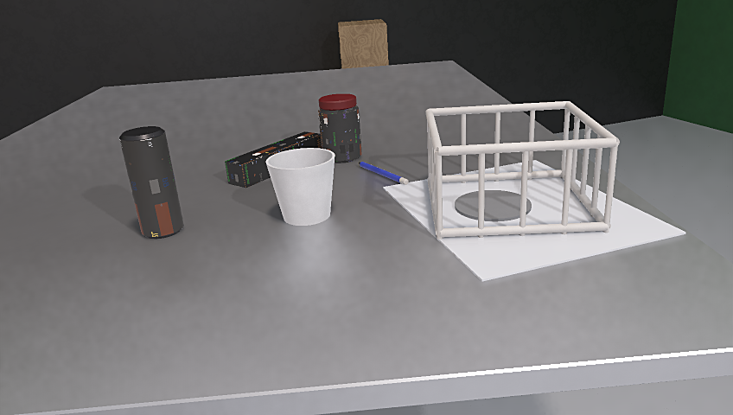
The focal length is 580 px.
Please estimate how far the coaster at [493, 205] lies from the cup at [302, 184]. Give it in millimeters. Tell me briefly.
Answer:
My estimate is 246 mm.
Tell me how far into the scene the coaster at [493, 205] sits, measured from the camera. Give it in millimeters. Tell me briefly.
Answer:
About 748 mm.
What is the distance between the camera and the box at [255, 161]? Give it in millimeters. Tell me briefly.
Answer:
Maybe 894 mm.
